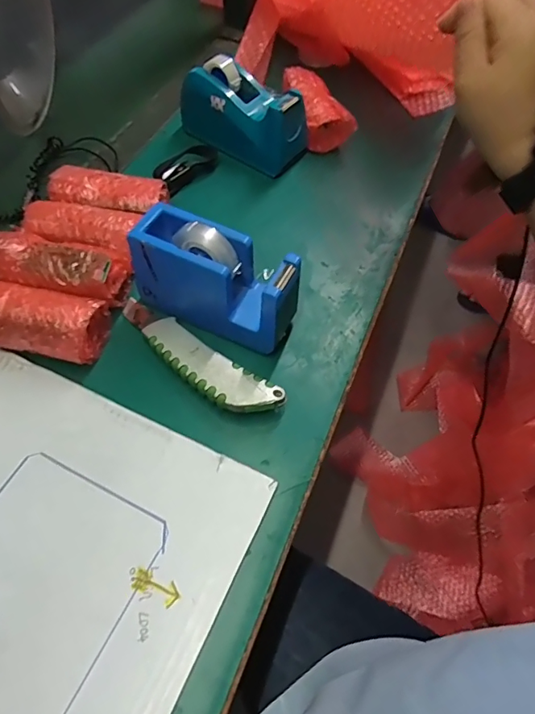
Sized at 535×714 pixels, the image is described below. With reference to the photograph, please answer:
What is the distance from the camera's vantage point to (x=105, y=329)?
0.389 meters

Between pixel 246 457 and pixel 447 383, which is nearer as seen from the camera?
pixel 246 457

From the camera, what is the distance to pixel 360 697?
0.975 feet

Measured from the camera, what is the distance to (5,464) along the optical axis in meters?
0.333

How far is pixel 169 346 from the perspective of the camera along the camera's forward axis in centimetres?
37.6

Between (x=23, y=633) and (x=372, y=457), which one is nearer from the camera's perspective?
(x=23, y=633)

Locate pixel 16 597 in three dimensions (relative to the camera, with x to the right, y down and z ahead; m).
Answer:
(-0.157, 0.150, 0.295)

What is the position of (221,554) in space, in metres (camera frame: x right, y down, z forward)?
(-0.031, 0.131, 0.313)

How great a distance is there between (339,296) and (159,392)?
0.182 m

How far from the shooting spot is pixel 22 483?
0.328m

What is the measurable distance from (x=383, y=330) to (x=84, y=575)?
3.487 ft

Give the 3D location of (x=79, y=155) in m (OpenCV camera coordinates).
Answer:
(-0.200, -0.214, 0.503)

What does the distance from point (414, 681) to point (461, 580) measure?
0.741m

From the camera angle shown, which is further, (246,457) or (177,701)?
(246,457)

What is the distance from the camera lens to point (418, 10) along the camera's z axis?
1.273 feet

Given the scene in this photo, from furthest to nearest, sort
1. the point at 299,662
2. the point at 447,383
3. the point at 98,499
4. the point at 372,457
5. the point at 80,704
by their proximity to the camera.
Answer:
the point at 447,383
the point at 372,457
the point at 299,662
the point at 98,499
the point at 80,704

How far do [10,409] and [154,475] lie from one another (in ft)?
0.394

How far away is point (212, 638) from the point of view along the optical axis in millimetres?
288

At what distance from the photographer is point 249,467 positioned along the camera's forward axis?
0.339 metres

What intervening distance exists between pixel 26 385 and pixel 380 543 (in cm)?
85.9

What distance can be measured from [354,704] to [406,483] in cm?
79.7

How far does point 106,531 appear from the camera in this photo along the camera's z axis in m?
0.314

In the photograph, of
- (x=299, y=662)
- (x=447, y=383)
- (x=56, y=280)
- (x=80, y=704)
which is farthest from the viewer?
(x=447, y=383)
